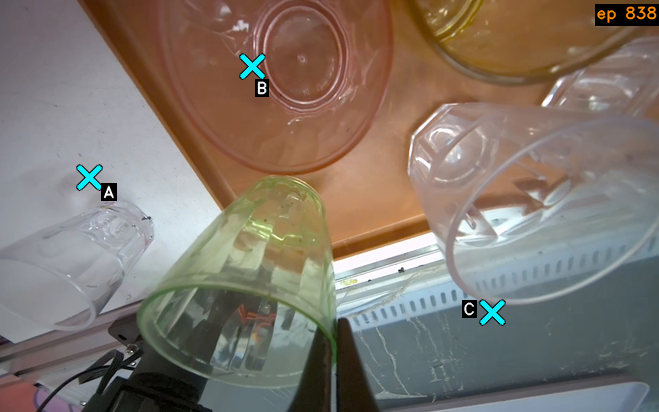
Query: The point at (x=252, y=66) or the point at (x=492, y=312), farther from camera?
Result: the point at (x=492, y=312)
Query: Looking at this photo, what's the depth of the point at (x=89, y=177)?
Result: 0.181 m
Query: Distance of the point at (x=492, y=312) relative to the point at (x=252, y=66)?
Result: 0.317 m
